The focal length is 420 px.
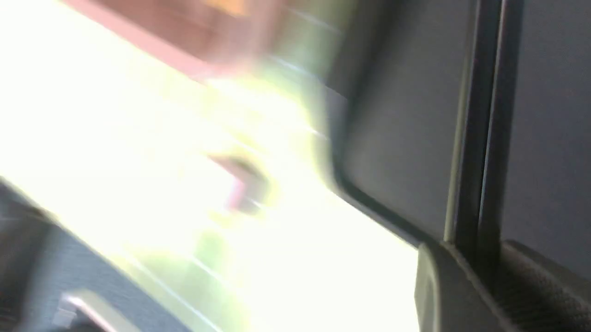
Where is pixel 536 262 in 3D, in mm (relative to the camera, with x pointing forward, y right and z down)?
(96, 53, 20)

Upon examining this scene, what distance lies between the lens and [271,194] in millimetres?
364

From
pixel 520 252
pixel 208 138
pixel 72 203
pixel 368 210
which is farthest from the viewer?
pixel 72 203

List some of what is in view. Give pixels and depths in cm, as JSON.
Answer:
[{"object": "sticks", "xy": [480, 115], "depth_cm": 10.6}]

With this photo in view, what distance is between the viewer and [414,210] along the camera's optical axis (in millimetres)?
311

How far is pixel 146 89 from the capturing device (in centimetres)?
42.5

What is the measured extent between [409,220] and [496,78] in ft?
0.721

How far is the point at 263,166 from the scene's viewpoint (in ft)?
1.207

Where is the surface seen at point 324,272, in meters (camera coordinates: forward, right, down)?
(0.341, 0.017, 0.081)

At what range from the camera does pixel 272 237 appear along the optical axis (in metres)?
0.363

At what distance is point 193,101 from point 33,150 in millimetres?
245

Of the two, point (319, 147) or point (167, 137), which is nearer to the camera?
point (319, 147)

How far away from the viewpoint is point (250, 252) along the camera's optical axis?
1.222 ft

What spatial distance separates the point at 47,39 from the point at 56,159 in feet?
0.464

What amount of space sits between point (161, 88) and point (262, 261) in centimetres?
19.9

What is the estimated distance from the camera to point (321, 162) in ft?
1.130

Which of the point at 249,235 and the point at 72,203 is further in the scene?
the point at 72,203

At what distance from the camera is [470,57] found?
0.105 meters
